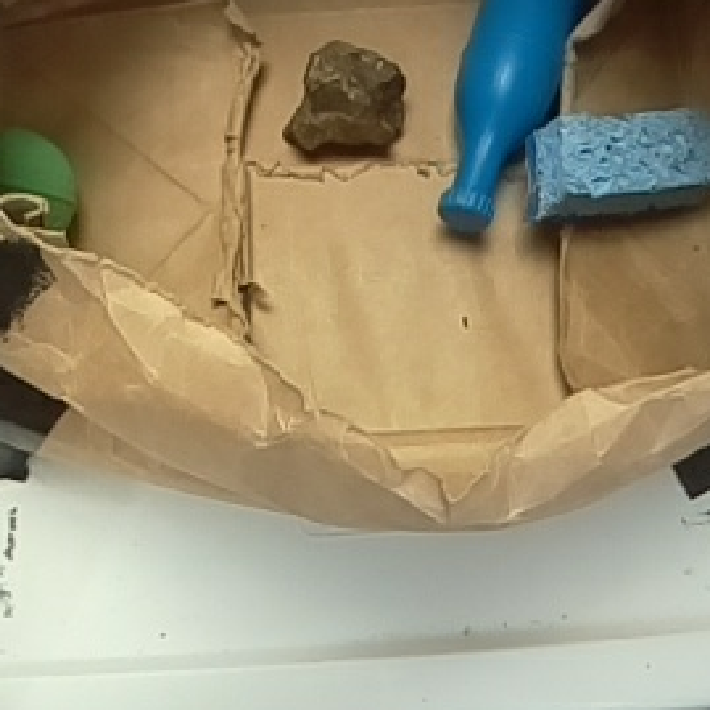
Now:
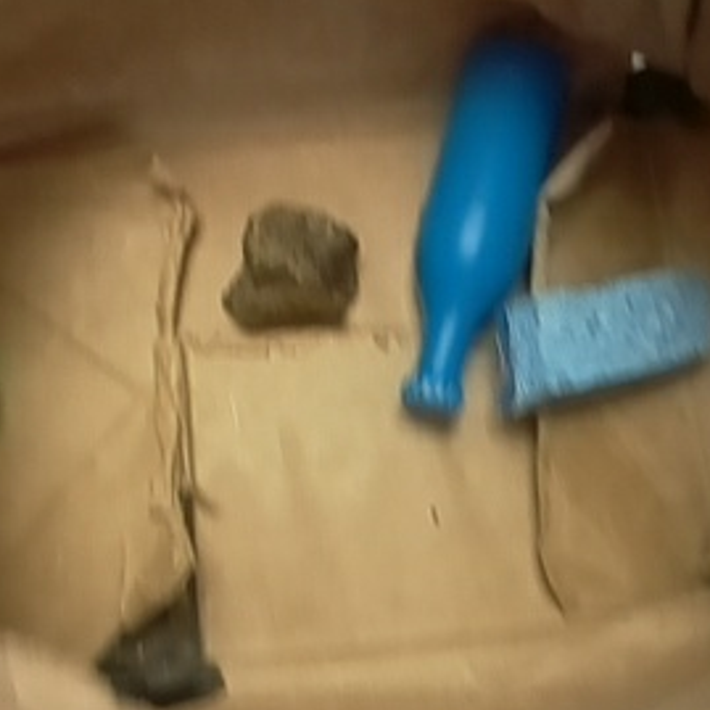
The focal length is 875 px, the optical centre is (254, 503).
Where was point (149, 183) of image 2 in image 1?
[224, 27]
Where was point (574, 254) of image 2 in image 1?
[599, 98]
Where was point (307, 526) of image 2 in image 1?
[350, 327]
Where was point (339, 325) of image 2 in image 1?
[386, 158]
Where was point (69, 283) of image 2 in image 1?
[151, 113]
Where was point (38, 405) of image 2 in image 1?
[118, 214]
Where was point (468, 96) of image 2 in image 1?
out of view
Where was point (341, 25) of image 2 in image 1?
out of view
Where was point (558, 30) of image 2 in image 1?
out of view
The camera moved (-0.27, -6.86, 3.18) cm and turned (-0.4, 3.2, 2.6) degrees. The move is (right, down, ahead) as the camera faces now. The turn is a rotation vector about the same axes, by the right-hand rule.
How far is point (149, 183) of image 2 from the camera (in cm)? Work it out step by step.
Match in image 1: (224, 27)
Lens distortion: too large to triangulate
Depth by eye ≈ 26.6 cm
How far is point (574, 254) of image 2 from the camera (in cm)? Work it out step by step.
Match in image 1: (599, 98)
Lens distortion: too large to triangulate
Depth by eye ≈ 26.3 cm
